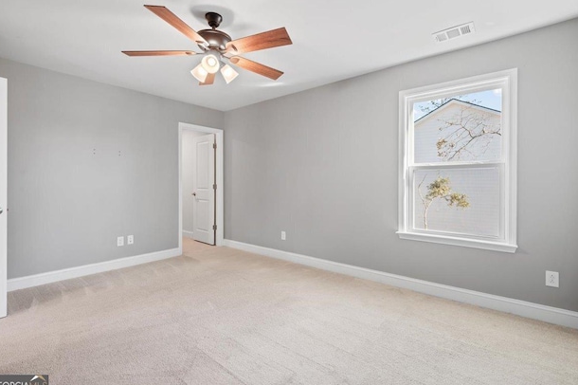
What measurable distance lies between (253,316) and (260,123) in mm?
3270

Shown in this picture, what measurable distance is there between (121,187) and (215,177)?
173 centimetres

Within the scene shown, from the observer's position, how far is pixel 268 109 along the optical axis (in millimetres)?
4817

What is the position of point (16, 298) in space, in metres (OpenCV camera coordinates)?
(-2.87, 1.11, 3.08)

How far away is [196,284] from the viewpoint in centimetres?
346

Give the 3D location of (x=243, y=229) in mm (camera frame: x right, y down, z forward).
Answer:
(-836, 682, 5266)

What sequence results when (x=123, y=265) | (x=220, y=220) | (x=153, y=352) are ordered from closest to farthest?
(x=153, y=352) → (x=123, y=265) → (x=220, y=220)

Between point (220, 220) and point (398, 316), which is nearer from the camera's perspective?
point (398, 316)

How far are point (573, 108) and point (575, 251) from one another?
3.93ft

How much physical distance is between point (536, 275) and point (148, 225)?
482 centimetres

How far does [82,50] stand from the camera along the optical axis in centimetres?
302

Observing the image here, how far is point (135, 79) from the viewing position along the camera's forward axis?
151 inches

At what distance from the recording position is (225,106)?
5.21 metres

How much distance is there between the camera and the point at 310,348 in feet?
7.00

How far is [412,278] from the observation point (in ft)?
10.8

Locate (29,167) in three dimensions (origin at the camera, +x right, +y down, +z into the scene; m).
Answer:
(-3.03, -0.29, 3.42)

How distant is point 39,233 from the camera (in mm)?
3482

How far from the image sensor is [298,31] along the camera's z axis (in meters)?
2.63

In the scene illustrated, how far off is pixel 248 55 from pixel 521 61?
263 centimetres

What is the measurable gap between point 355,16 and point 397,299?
2.72m

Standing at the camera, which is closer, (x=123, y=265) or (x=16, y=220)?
(x=16, y=220)

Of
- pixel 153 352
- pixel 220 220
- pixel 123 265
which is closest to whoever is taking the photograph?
pixel 153 352

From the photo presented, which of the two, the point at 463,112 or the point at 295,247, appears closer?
the point at 463,112
